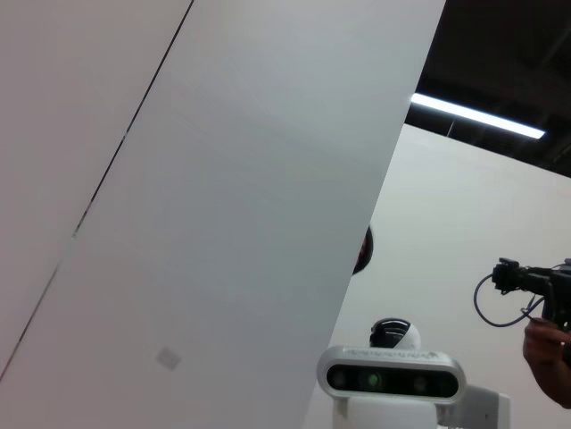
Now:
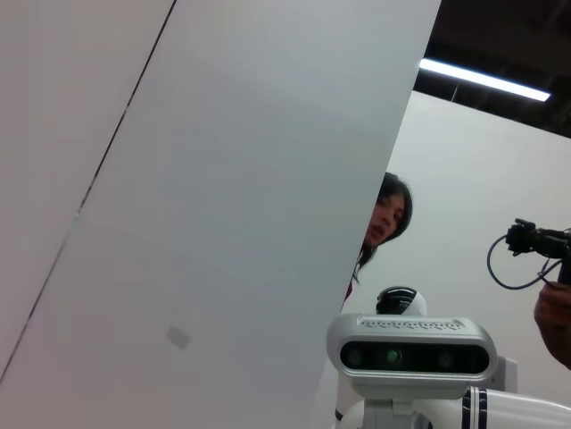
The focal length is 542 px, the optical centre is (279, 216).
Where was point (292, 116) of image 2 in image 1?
[287, 145]
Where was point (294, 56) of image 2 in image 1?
[291, 88]
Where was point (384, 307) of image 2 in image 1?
[378, 339]
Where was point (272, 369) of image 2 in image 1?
[261, 393]
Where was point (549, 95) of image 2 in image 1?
[543, 132]
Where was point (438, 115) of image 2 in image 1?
[434, 150]
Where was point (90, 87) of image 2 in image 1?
[92, 112]
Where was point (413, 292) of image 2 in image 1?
[407, 324]
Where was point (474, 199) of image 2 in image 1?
[468, 233]
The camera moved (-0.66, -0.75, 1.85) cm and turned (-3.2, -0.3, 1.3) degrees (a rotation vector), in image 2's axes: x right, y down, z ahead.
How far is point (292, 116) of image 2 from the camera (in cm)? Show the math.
Same point in image 1: (287, 145)
Lens distortion: small
Corrected for the turn = (287, 145) rotated by (3.2, 0.3, -1.3) degrees = (288, 114)
Disparity in x = 288 - 292 = -4 px, too small to triangulate
Depth by eye: about 83.8 cm
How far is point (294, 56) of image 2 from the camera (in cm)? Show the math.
Same point in image 1: (291, 88)
Lens distortion: small
Corrected for the turn = (291, 88) rotated by (3.2, 0.3, -1.3) degrees = (291, 55)
Disparity in x = 291 - 294 = -3 px, too small to triangulate
Depth by eye: about 86.5 cm
